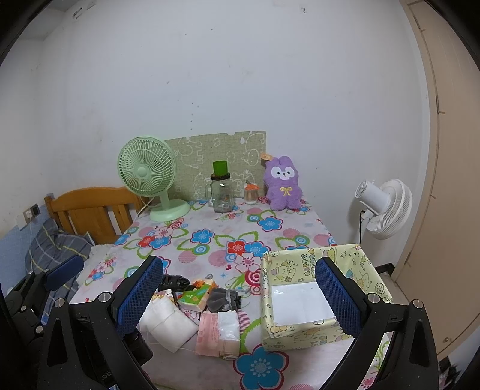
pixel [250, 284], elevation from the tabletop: 0.0 centimetres
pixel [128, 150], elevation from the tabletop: 28.5 centimetres
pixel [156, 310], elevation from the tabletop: 5.1 centimetres
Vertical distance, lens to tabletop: 31.2 centimetres
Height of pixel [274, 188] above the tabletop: 7.7 centimetres
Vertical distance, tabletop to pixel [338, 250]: 9.2 centimetres
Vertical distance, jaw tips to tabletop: 22.5 centimetres
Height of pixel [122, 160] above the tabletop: 25.7 centimetres
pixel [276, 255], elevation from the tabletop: 9.4 centimetres
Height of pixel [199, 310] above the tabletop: 1.7 centimetres
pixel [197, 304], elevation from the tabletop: 3.1 centimetres
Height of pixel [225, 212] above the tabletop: 0.0 centimetres
